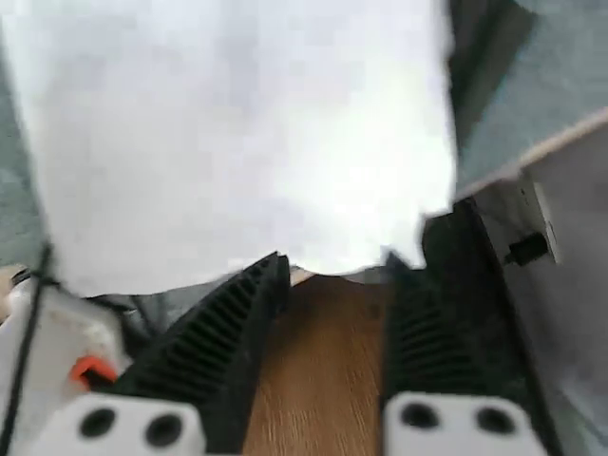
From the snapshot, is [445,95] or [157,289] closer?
[445,95]

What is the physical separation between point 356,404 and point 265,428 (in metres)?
0.073

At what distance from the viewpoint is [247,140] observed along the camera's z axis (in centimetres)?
22.9

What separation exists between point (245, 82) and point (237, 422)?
0.544 ft

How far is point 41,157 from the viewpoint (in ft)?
0.732

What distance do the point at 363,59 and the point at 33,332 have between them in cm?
23.7

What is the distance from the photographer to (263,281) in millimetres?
120

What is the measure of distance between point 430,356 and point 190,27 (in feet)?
0.599

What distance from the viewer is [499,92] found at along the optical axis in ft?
0.739

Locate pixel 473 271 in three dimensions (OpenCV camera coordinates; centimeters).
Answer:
(42.0, 11.9, 104.2)

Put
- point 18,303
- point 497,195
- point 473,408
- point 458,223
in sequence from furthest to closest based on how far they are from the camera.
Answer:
point 458,223 > point 497,195 > point 18,303 > point 473,408

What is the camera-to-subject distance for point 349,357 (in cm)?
33.8

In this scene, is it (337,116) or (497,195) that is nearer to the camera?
(337,116)

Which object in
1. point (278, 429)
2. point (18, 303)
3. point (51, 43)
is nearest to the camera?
point (51, 43)

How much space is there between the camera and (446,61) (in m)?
0.215

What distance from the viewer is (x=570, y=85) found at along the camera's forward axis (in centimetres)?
22.8

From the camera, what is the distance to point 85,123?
21.9cm

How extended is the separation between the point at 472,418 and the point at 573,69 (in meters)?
0.219

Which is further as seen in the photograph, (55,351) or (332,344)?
(332,344)

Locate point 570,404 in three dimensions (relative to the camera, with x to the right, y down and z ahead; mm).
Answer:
(591, 398, 937)

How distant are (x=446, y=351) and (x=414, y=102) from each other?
0.516 feet

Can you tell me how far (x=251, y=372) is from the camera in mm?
108

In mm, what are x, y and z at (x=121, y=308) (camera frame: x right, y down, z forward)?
(-115, 56, 281)
